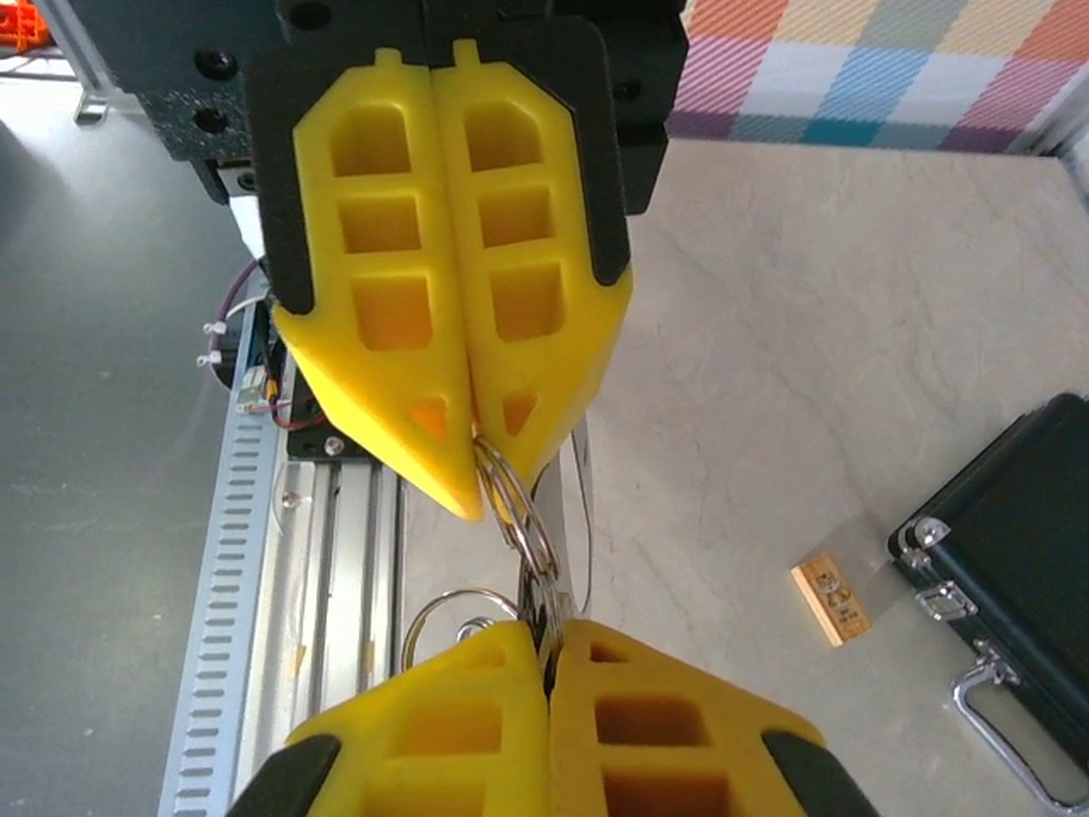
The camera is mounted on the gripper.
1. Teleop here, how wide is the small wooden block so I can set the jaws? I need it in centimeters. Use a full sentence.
For the small wooden block, the width is 3.2 centimeters.
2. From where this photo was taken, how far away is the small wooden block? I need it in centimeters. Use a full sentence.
The distance from the camera to the small wooden block is 48.3 centimeters.
